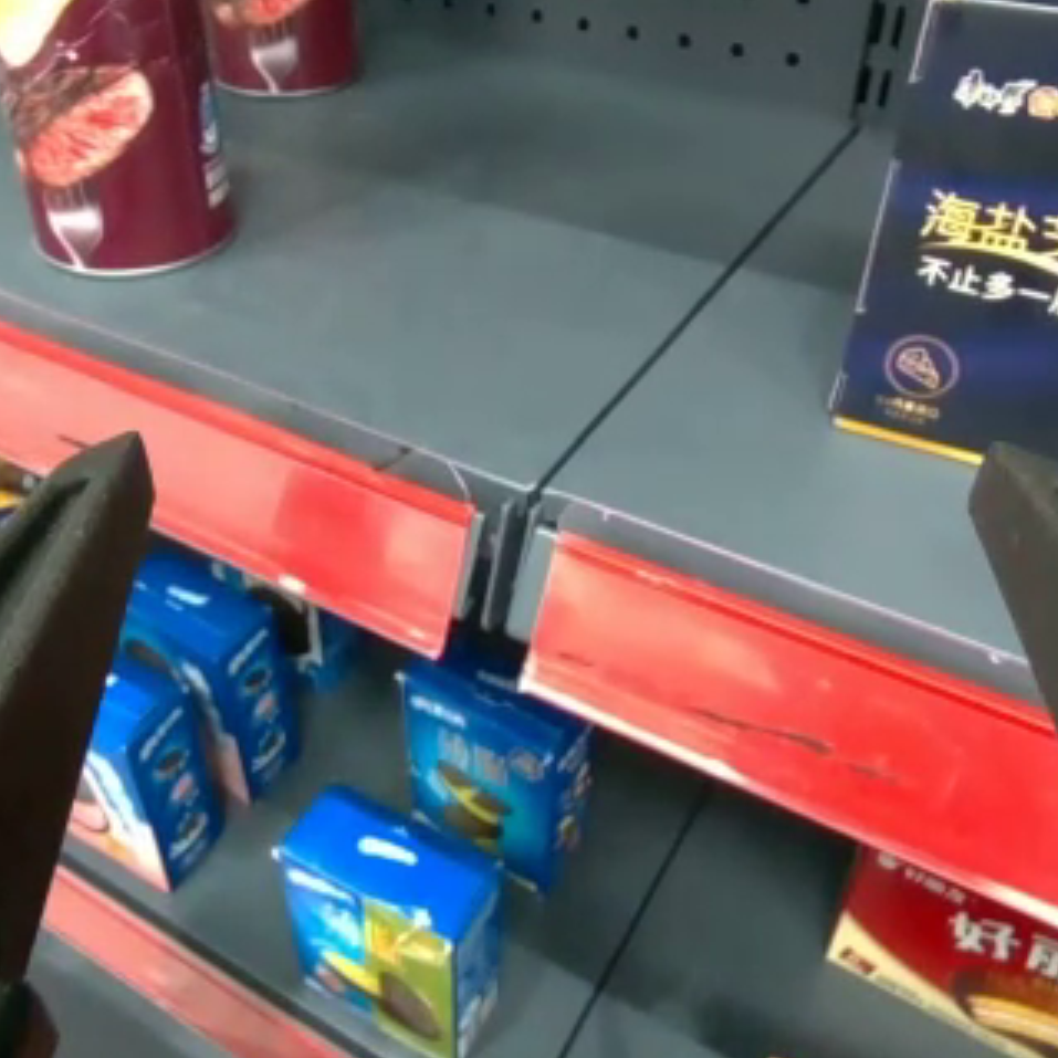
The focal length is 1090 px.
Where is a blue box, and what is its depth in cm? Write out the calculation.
Pixel: (389, 890)
Opposite edges: (279, 863), (496, 977)
Size in the image = √((496 − 279)² + (977 − 863)²) = 245 px
Real size ≈ 12.5 cm
Distance = focal length × real size / size in the image = 1090 × 12.5 / 245 = 55.6 cm
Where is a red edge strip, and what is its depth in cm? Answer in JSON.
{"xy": [124, 943], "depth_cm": 65.1}
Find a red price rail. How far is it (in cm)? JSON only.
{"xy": [757, 611], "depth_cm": 25.2}
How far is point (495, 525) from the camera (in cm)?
28.0
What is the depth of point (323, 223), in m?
0.386
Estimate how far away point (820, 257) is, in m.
0.374
